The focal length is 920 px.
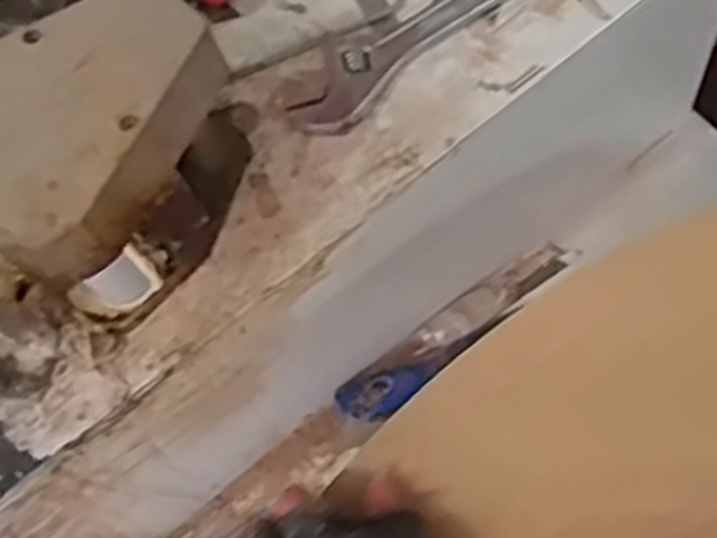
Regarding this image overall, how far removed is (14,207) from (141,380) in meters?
0.13

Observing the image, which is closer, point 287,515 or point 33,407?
point 287,515

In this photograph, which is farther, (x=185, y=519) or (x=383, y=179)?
(x=185, y=519)

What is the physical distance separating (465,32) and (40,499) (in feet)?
1.26

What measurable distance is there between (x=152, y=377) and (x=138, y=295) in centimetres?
5.1

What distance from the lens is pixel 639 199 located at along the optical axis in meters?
0.82

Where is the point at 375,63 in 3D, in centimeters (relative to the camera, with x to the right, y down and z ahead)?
(1.2, -12.9, 58.7)

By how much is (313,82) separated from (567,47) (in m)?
0.16

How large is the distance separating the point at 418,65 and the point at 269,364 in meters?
0.22

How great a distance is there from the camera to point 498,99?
22.72 inches

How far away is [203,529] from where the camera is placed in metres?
0.74

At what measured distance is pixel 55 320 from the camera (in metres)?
0.55

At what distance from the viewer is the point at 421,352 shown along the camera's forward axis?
29.80 inches

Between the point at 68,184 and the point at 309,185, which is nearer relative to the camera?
the point at 68,184

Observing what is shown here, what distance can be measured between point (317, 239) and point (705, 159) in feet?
1.37

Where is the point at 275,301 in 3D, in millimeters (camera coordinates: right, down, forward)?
(-49, 20, 558)

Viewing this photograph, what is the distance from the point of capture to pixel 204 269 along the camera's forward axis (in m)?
0.55

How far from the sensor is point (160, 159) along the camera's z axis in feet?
1.57

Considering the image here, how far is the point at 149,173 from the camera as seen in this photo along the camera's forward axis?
475 mm

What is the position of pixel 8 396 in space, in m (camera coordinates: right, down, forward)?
(-0.197, 0.073, 0.541)

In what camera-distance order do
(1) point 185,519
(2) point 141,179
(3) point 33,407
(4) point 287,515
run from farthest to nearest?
(1) point 185,519 → (3) point 33,407 → (2) point 141,179 → (4) point 287,515

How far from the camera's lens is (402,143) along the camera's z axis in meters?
0.57

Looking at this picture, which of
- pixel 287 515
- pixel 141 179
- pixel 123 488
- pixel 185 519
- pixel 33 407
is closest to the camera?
pixel 287 515
